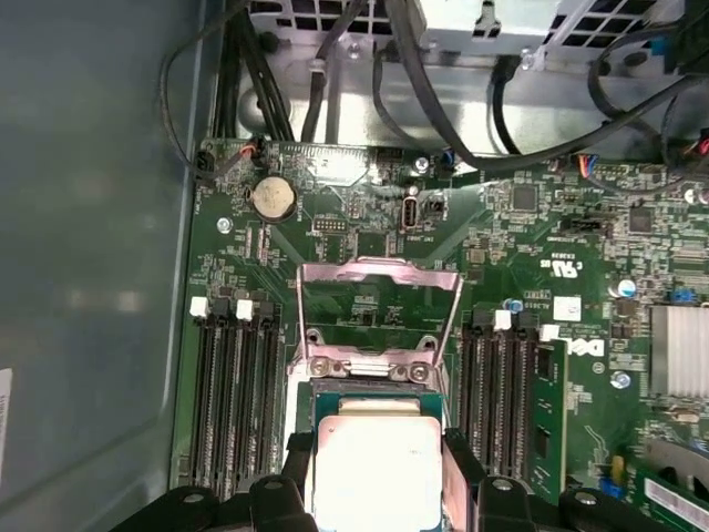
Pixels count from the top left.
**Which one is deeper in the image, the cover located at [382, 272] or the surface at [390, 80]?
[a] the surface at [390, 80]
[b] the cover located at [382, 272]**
a

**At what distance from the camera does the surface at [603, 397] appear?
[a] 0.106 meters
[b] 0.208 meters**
b

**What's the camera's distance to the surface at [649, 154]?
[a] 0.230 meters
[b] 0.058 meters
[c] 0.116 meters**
a

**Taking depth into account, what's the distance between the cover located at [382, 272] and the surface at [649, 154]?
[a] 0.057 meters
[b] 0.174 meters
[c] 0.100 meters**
b

